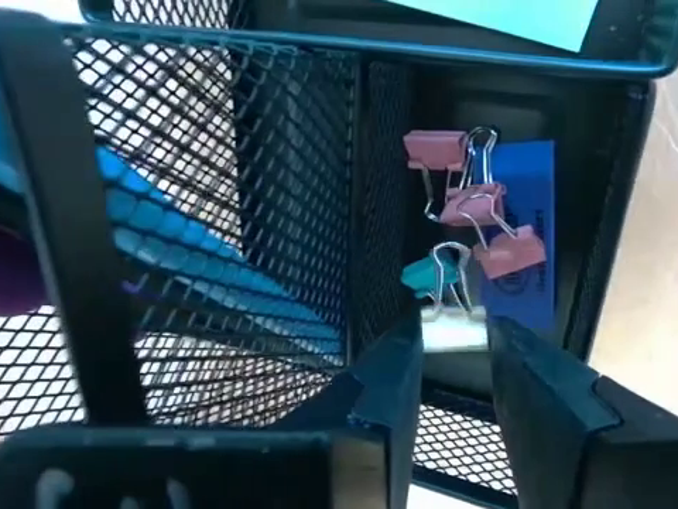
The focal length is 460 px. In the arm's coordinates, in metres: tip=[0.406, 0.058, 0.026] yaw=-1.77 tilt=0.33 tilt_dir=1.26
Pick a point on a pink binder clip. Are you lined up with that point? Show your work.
Pink binder clip: pixel (514, 252)
Where the gripper would land: (468, 298)
Offset right in the picture ≈ 0.013 m
Offset up in the picture ≈ 0.017 m
Picture right, in the arm's axes = (cos(yaw), sin(yaw)) = (cos(-1.77), sin(-1.77)) = (-0.198, -0.980)
Picture up, in the arm's axes = (-sin(yaw), cos(yaw)) = (0.980, -0.198)
Move = offset right · picture right + offset up · picture up = 0.013 · (-0.198, -0.980) + 0.017 · (0.980, -0.198) = (0.014, -0.016) m
Goal = tip + move = (0.406, 0.058) + (0.014, -0.016) = (0.420, 0.042) m
Distance to move = √(0.014² + (-0.016)²) = 0.021 m
Lined up (within 0.02 m)? 0.021 ≥ 0.02, so no
